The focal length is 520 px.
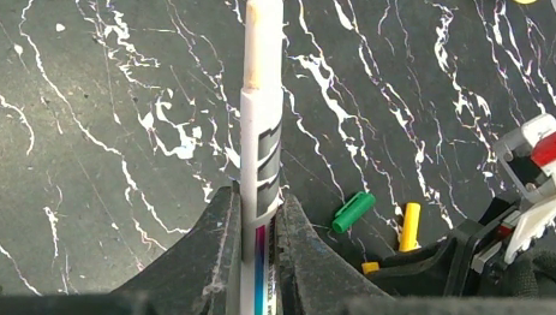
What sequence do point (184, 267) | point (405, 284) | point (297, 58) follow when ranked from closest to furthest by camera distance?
point (184, 267) < point (405, 284) < point (297, 58)

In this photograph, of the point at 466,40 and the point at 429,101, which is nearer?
the point at 429,101

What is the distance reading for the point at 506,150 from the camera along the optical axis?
0.290m

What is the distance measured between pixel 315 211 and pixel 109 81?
0.568 ft

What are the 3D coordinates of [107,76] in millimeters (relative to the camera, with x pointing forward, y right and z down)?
(305, -101, -48)

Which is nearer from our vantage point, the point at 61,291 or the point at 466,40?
the point at 61,291

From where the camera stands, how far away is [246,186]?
12.3 cm

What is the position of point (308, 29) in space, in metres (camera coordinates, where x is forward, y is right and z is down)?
(0.400, 0.023, -0.099)

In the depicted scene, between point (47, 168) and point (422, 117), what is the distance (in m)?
0.319

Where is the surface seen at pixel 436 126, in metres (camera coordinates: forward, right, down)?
(0.479, 0.145, -0.028)

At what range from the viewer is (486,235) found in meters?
0.300

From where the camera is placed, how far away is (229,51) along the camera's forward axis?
356 millimetres

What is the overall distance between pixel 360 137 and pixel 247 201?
1.007 ft

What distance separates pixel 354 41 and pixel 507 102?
0.221 metres

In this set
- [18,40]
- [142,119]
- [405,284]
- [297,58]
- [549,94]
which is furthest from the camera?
[549,94]

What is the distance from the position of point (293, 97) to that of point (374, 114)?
0.274ft

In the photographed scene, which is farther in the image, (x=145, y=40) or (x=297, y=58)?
(x=297, y=58)

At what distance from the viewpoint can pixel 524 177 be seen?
285 millimetres

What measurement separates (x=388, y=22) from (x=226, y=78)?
0.590 ft

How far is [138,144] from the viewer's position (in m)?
0.312

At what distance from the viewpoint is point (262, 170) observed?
0.398 feet

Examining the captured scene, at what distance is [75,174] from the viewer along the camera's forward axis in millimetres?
289

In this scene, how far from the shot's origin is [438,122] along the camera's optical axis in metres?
0.481
